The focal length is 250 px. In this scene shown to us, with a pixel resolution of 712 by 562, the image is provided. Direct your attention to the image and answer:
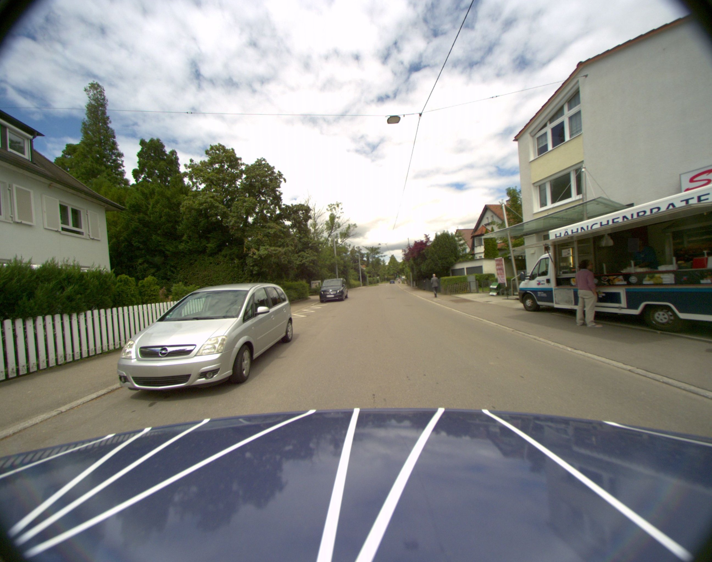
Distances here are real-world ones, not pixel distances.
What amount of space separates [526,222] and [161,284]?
23.2 meters

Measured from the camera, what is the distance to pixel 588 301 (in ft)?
20.4

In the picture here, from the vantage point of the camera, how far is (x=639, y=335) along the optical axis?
5.58 m

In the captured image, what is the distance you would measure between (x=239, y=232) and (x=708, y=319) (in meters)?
18.2

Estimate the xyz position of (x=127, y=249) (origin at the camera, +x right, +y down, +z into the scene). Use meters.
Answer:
(-17.29, -2.61, 18.84)

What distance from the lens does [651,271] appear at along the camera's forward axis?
5808 millimetres

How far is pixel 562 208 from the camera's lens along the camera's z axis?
11.8 meters

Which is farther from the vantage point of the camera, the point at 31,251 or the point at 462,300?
the point at 462,300

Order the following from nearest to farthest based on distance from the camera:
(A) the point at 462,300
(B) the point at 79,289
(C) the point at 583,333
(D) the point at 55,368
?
(D) the point at 55,368 < (B) the point at 79,289 < (C) the point at 583,333 < (A) the point at 462,300

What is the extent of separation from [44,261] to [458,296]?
21.9 metres

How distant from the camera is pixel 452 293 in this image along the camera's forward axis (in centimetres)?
1908

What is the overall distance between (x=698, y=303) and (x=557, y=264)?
10.8 feet

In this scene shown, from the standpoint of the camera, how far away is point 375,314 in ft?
39.8

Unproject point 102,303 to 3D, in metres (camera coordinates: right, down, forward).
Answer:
(-6.10, 0.46, 5.99)

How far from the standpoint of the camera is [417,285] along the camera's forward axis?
39643mm

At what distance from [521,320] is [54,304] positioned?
39.7 ft

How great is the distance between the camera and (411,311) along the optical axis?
12.5 m

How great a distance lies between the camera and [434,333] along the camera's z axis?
7500mm

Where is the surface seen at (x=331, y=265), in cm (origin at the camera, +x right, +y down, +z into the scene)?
(-398, -287, 3911)

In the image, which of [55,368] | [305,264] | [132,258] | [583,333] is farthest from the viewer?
[305,264]

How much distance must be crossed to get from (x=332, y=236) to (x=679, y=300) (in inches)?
1619

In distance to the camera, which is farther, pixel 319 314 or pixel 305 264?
pixel 305 264
